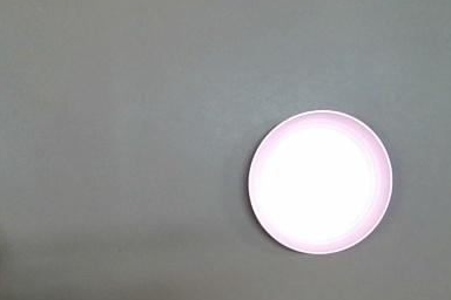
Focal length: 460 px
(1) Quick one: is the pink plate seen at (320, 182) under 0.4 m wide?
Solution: yes
